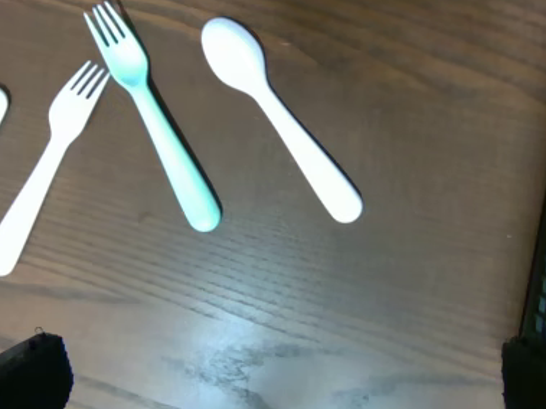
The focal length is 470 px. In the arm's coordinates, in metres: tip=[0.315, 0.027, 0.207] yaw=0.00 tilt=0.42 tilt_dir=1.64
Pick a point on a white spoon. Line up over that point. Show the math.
White spoon: pixel (234, 51)
Going straight down, the gripper lands at: (288, 232)
Error right in the image ~ -0.036 m
Error up in the image ~ 0.118 m
Image right, in the arm's axes = (cos(yaw), sin(yaw)) = (cos(0.00), sin(0.00)) = (1.000, 0.000)
Image up, in the arm's axes = (-sin(yaw), cos(yaw)) = (0.000, 1.000)
Move = error right * image right + error up * image up = -0.036 * (1.000, 0.000) + 0.118 * (0.000, 1.000) = (-0.036, 0.118) m
New position = tip + move = (0.315, 0.027) + (-0.036, 0.118) = (0.279, 0.145) m
Length of the move = sqrt((-0.036)**2 + 0.118**2) = 0.123 m
Lined up before moving (within 0.02 m)? 0.123 >= 0.02, so no
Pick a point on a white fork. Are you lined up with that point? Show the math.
White fork: pixel (79, 94)
Going straight down, the gripper lands at: (288, 232)
Error right in the image ~ -0.140 m
Error up in the image ~ 0.090 m
Image right, in the arm's axes = (cos(yaw), sin(yaw)) = (cos(0.00), sin(0.00)) = (1.000, 0.000)
Image up, in the arm's axes = (-sin(yaw), cos(yaw)) = (0.000, 1.000)
Move = error right * image right + error up * image up = -0.140 * (1.000, 0.000) + 0.090 * (0.000, 1.000) = (-0.140, 0.090) m
New position = tip + move = (0.315, 0.027) + (-0.140, 0.090) = (0.175, 0.117) m
Length of the move = sqrt((-0.140)**2 + 0.090**2) = 0.166 m
Lined up (within 0.02 m)? 0.166 >= 0.02, so no
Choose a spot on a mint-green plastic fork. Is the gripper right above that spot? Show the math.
Mint-green plastic fork: pixel (114, 36)
Going straight down, the gripper lands at: (288, 232)
Error right in the image ~ -0.116 m
Error up in the image ~ 0.128 m
Image right, in the arm's axes = (cos(yaw), sin(yaw)) = (cos(0.00), sin(0.00)) = (1.000, 0.000)
Image up, in the arm's axes = (-sin(yaw), cos(yaw)) = (0.000, 1.000)
Move = error right * image right + error up * image up = -0.116 * (1.000, 0.000) + 0.128 * (0.000, 1.000) = (-0.116, 0.128) m
New position = tip + move = (0.315, 0.027) + (-0.116, 0.128) = (0.199, 0.155) m
Length of the move = sqrt((-0.116)**2 + 0.128**2) = 0.173 m
Lined up (within 0.02 m)? 0.173 >= 0.02, so no
